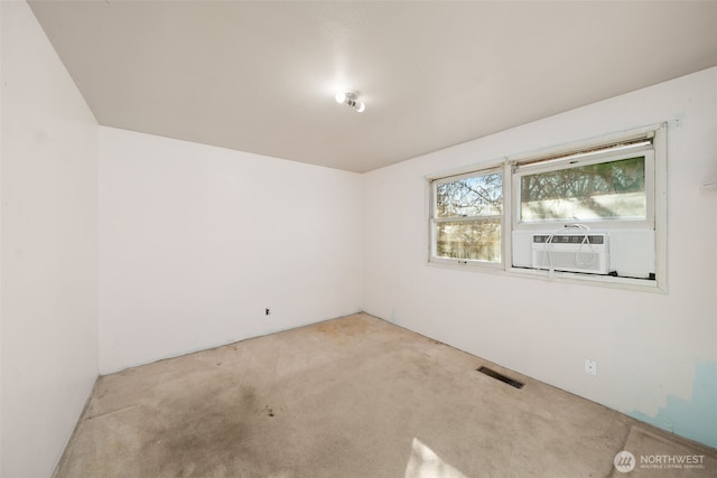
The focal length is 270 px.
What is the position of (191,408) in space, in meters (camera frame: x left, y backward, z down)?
(1.29, -2.06, 1.30)

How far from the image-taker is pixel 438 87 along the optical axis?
1.91 meters

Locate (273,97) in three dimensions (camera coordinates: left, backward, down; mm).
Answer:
(646, -2045, -1078)

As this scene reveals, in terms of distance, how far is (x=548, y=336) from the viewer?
2.37m

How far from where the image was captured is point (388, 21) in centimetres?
133

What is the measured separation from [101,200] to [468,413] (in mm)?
3676

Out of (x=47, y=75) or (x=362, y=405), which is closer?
(x=47, y=75)

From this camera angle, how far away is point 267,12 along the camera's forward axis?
4.20 feet

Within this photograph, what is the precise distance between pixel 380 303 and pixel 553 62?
3.40 metres

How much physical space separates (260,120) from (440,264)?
2.53 meters

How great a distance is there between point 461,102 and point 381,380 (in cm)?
248

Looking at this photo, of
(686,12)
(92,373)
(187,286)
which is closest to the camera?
(686,12)

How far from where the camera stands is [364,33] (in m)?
1.40

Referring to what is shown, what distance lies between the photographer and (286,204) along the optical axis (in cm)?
371

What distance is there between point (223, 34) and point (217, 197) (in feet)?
6.80

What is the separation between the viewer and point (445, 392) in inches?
89.2

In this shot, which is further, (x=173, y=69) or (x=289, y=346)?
(x=289, y=346)

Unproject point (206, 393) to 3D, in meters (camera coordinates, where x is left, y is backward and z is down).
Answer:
(1.28, -2.25, 1.30)

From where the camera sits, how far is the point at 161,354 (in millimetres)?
2828

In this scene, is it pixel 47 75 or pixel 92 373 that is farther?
pixel 92 373

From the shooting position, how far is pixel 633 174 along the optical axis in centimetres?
201

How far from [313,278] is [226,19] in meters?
3.13

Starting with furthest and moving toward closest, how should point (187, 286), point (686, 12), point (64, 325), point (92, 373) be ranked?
1. point (187, 286)
2. point (92, 373)
3. point (64, 325)
4. point (686, 12)
